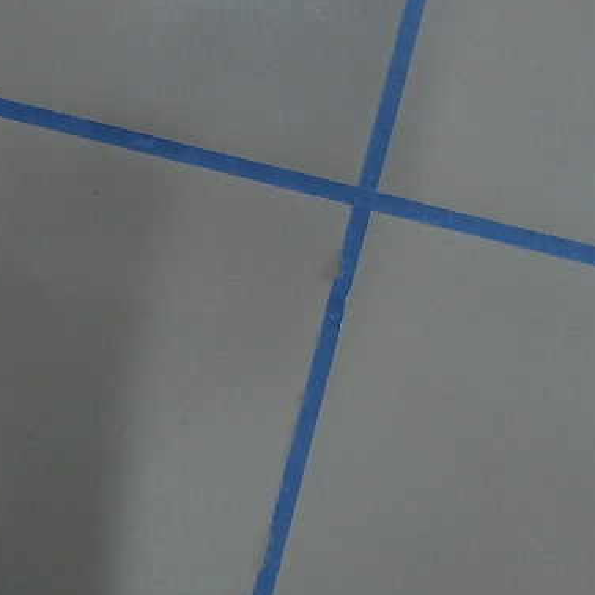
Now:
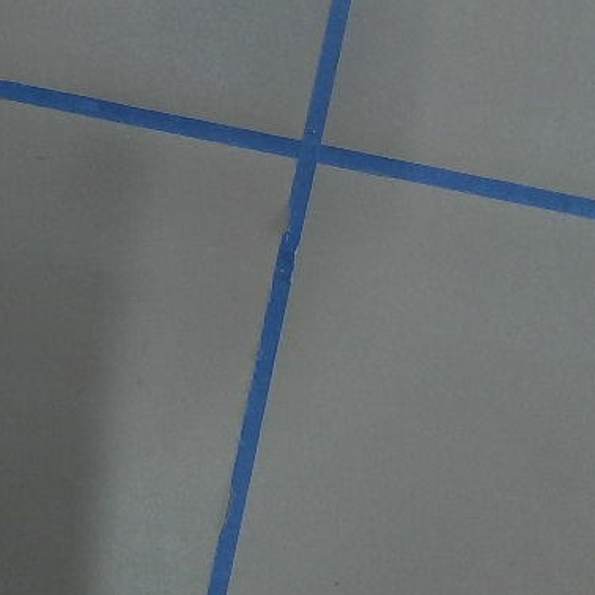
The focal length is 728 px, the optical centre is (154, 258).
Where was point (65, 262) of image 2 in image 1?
[115, 297]
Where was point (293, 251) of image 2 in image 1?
[344, 297]
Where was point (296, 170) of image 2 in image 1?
[350, 217]
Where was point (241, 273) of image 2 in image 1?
[291, 316]
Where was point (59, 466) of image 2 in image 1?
[100, 500]
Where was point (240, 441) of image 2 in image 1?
[282, 484]
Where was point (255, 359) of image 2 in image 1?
[301, 403]
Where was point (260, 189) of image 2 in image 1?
[313, 234]
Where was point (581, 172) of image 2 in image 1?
out of view
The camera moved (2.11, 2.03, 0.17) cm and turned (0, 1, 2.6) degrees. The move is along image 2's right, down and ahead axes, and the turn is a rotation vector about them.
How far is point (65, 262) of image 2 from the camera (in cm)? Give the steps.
Same point in image 1: (115, 297)
Lens distortion: small
With the camera's turn undone = (115, 297) rotated by (0, -1, -2.6) degrees = (104, 299)
Disparity in x = 104 - 65 = 39 px
Pixels from centre = 104 - 154 = -50 px
Depth = (focal length * move right - pixels from centre * move ahead) / disparity = (728 * 2.11 - (-50) * 0.17) / 39 = (1536.08 - (-8.5)) / 39 = 1544.58 / 39 = 39.6 cm
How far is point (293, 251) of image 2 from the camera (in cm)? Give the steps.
Same point in image 1: (344, 297)
Lens distortion: small
With the camera's turn undone = (344, 297) rotated by (0, -1, -2.6) degrees = (332, 288)
Disparity in x = 332 - 293 = 39 px
Pixels from centre = 332 - 154 = 178 px
Depth = (focal length * move right - pixels from centre * move ahead) / disparity = (728 * 2.11 - 178 * 0.17) / 39 = (1536.08 - 30.26) / 39 = 1505.82 / 39 = 38.6 cm
